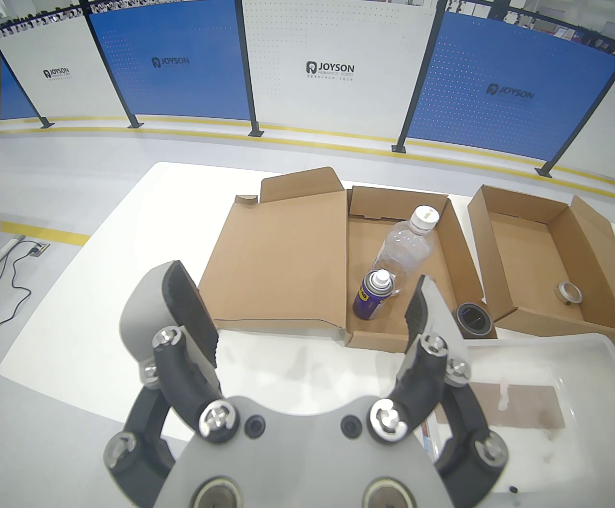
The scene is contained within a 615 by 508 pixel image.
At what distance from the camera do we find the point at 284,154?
7.183 ft

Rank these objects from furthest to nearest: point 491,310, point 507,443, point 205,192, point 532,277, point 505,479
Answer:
point 205,192
point 532,277
point 491,310
point 507,443
point 505,479

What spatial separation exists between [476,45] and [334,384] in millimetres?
2491

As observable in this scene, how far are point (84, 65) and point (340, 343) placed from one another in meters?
3.661

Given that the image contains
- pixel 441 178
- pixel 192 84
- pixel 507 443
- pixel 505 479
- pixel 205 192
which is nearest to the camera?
pixel 505 479

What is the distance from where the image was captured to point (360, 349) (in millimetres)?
370

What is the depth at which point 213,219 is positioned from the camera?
0.532m

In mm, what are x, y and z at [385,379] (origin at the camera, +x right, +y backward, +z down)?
(125, -344, 175)

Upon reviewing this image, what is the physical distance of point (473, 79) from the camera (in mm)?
1712

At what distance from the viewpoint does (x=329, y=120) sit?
87.17 inches

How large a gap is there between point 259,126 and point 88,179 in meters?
1.701

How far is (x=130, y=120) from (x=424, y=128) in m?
3.211

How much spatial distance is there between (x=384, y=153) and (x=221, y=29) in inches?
69.07

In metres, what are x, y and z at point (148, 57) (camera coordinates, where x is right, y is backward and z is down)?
(-1.455, -2.001, -1.945)

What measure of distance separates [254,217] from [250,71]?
7.282 feet

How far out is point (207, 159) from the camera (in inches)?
84.73

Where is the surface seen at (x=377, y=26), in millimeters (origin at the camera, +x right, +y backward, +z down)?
(554, -1588, -1767)

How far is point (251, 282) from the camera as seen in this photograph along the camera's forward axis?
0.412 m

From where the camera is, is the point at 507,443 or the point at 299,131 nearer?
the point at 507,443

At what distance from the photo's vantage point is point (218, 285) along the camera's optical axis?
0.422m

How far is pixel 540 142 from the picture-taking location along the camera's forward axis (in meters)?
1.939

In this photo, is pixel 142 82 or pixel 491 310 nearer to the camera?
pixel 491 310

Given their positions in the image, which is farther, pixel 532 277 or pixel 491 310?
pixel 532 277
